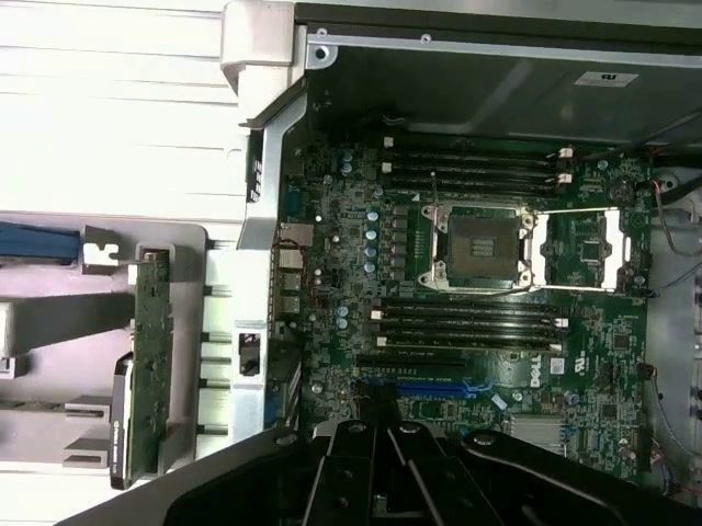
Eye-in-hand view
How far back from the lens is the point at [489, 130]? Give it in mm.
348 mm
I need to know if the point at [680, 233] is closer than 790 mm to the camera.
yes
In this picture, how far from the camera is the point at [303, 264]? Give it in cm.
33.0 cm
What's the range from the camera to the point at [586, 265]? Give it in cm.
35.7 cm
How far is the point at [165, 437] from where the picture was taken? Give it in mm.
334 mm
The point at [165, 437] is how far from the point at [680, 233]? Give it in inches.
18.3 in
